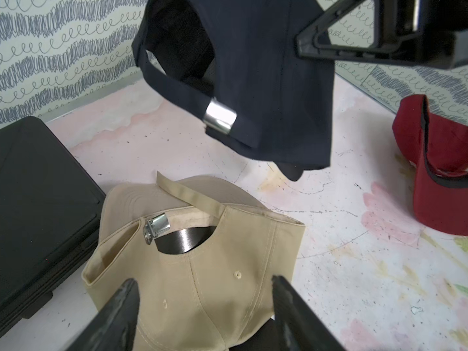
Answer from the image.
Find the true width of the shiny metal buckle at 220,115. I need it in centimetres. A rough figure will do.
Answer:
2 cm
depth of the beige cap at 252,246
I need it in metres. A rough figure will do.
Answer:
0.25 m
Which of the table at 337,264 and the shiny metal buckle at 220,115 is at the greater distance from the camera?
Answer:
The table
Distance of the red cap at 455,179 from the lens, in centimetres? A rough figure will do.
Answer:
37 cm
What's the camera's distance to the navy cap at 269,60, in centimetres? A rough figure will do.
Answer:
18 cm
